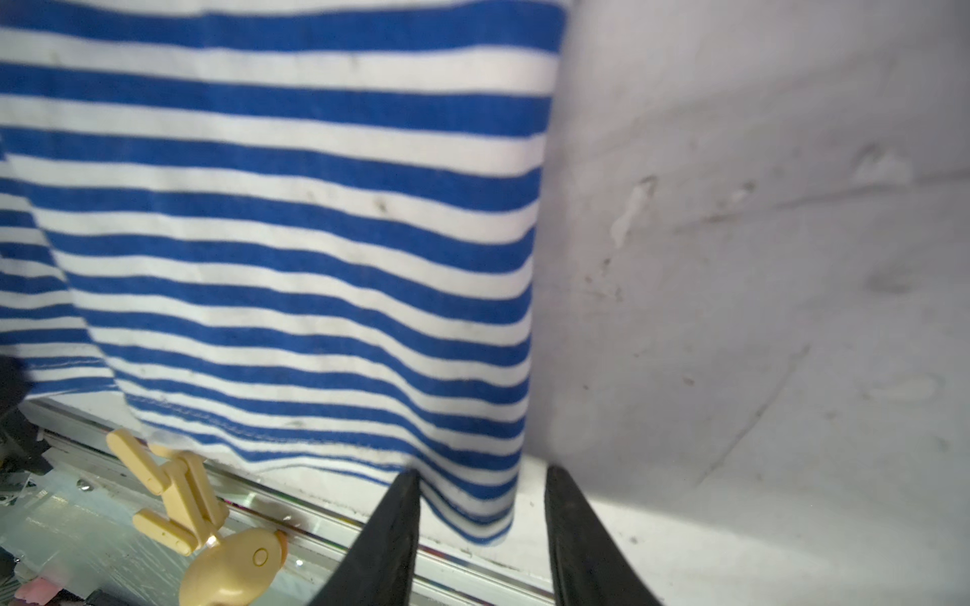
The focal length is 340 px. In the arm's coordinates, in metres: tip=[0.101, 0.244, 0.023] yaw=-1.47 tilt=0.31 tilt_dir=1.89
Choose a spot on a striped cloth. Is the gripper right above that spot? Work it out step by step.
Striped cloth: pixel (271, 169)
Where the gripper would land: (476, 488)
Error right in the image ≈ -0.034 m
Error up in the image ≈ 0.080 m
Image right, in the arm's axes = (cos(yaw), sin(yaw)) = (cos(-1.47), sin(-1.47)) = (0.101, -0.995)
Image up, in the arm's axes = (-sin(yaw), cos(yaw)) = (0.995, 0.101)
Move = error right * image right + error up * image up = -0.034 * (0.101, -0.995) + 0.080 * (0.995, 0.101) = (0.076, 0.042) m
Target = tip + move = (0.101, 0.244) + (0.076, 0.042) = (0.177, 0.286) m
Length of the move = sqrt(0.076^2 + 0.042^2) = 0.087 m
Lined up (within 0.02 m)? 0.087 >= 0.02, so no
